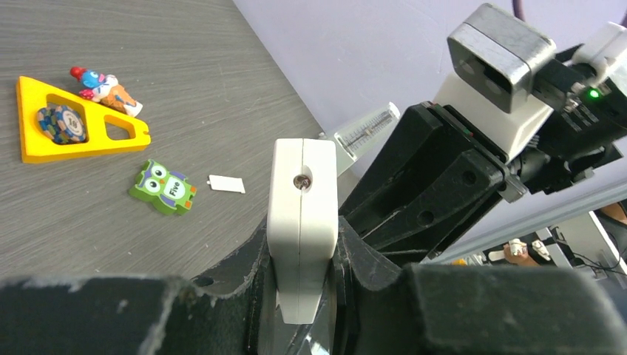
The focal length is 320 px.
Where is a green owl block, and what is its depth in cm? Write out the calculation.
Position in the image: (162, 188)
Edge pixels: (137, 175), (191, 203)
Span in the image = √((191 - 137)² + (203 - 175)²) = 61 px
Actual span ≈ 7.0 cm
Depth = focal length × actual span / span in the image = 320 × 7.0 / 61 = 36.7 cm
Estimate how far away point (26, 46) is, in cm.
36.1
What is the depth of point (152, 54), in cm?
50.5
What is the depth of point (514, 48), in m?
0.138
